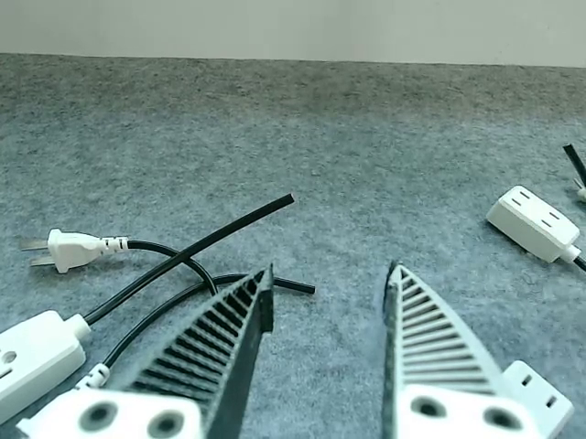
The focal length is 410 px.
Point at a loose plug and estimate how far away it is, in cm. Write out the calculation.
Position in the image: (77, 249)
Endpoints: (72, 268), (76, 232)
Span in pixels = sqrt((76 - 72)**2 + (268 - 232)**2) = 36 px
True span ~ 2.0 cm
Distance from the camera = focal length * true span / span in pixels = 410 * 2.0 / 36 = 22.8 cm
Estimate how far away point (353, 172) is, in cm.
32.1
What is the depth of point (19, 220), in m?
0.26
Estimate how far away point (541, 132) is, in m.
0.39
